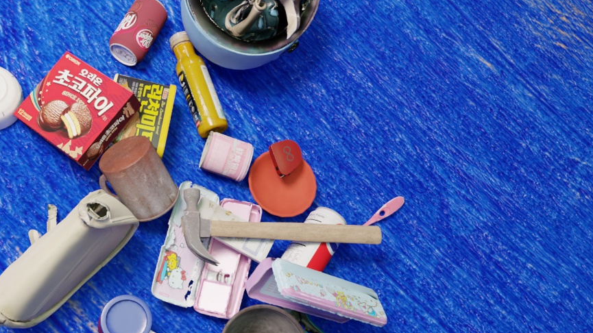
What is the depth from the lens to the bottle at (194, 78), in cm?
108.9
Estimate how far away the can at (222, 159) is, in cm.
105.9
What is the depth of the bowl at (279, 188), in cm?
108.8
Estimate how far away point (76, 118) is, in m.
0.966
